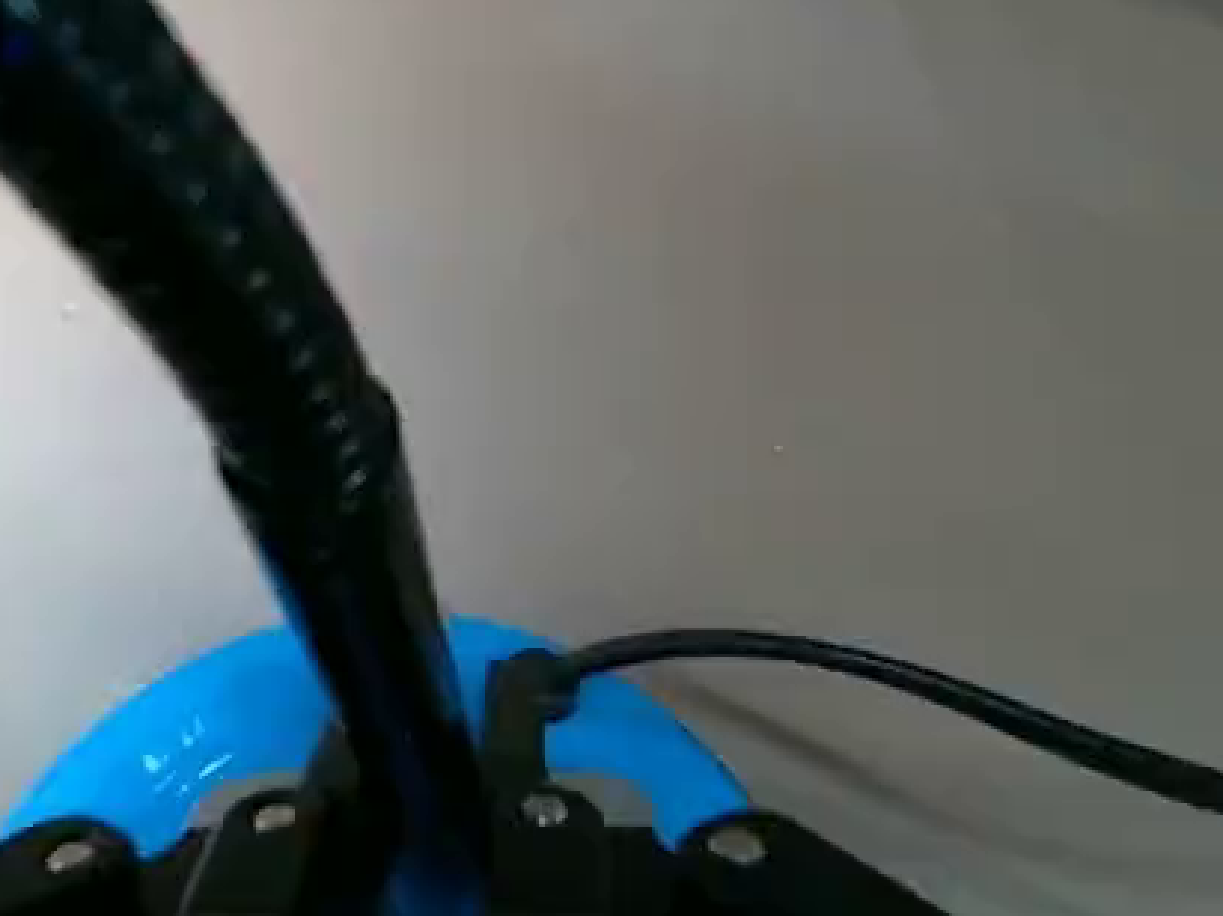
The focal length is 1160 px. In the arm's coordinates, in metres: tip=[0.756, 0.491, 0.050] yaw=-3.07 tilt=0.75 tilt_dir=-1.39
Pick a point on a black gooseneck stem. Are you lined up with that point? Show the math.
Black gooseneck stem: pixel (123, 156)
Going straight down, the gripper lands at: (449, 711)
Gap right in the image ≈ 0.004 m
Gap up in the image ≈ -0.010 m (measured in the arm's xy plane; from this camera angle, the point appears above the landing spot)
Image right, in the arm's axes = (cos(yaw), sin(yaw)) = (cos(-3.07), sin(-3.07)) = (-0.997, -0.072)
Image up, in the arm's axes = (-sin(yaw), cos(yaw)) = (0.072, -0.997)
Move = gap right × image right + gap up × image up = 0.004 × (-0.997, -0.072) + (-0.010) × (0.072, -0.997) = (-0.005, 0.010) m
Target = tip + move = (0.756, 0.491) + (-0.005, 0.010) = (0.751, 0.501) m
Length of the move = √((-0.005)² + 0.010²) = 0.011 m
Lined up (within 0.02 m)? 0.011 < 0.02, so yes
